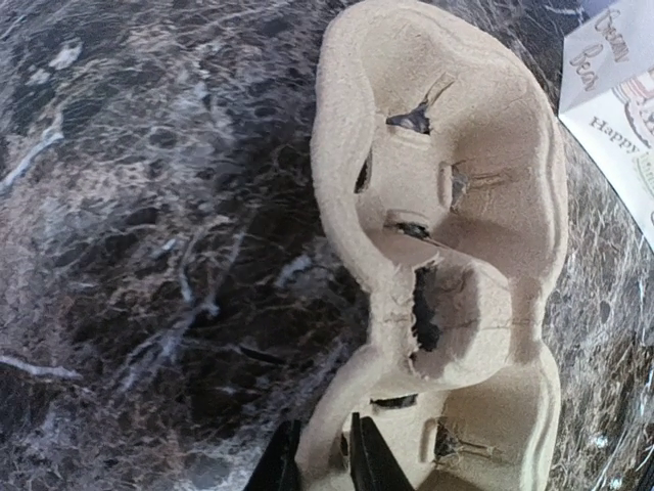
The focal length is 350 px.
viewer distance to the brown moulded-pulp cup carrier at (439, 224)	13.8 cm.
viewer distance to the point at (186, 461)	10.3 cm.
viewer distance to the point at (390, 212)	13.8 cm.
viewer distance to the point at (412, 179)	13.9 cm.
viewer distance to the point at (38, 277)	9.6 cm.
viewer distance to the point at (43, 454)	8.6 cm.
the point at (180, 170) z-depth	11.5 cm.
